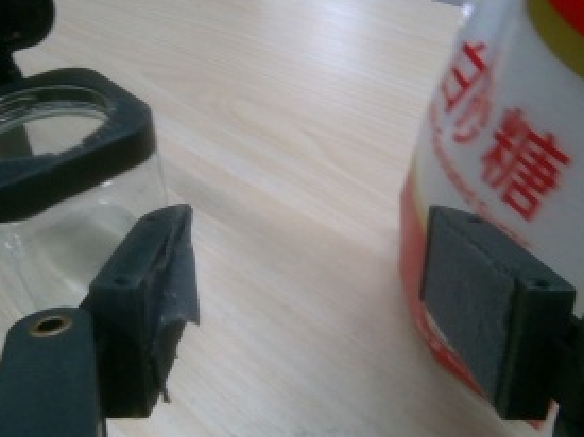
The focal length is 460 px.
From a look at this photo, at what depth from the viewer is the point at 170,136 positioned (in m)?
0.316

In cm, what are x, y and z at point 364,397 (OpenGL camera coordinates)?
(2.8, -7.0, -18.2)

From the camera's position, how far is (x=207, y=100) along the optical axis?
1.153 feet

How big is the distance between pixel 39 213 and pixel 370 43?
36.2cm

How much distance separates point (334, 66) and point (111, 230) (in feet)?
0.915

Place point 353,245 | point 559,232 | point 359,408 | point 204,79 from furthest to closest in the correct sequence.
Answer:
point 204,79 → point 353,245 → point 359,408 → point 559,232

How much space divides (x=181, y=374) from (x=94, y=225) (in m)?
0.070

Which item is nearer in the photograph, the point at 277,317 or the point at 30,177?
the point at 30,177

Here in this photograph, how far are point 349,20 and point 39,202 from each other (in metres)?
0.406

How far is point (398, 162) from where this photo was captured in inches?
11.63

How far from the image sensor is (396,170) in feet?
0.949

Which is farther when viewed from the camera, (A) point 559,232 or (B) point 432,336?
(B) point 432,336

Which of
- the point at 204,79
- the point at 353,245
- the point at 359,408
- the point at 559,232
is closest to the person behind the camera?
the point at 559,232

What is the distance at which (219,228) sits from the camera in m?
0.251

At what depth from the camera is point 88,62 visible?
0.393 metres

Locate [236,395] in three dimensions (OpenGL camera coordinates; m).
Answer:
(-0.022, -0.070, -0.181)

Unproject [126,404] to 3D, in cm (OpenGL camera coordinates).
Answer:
(-2.7, -3.0, -7.4)

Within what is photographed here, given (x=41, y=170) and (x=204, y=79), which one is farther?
(x=204, y=79)

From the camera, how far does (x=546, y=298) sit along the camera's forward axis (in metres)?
0.071

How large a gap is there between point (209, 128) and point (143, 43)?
16.5cm

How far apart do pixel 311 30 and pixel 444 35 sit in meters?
0.129

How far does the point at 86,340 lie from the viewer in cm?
6.3

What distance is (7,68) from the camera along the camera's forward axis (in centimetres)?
19.7
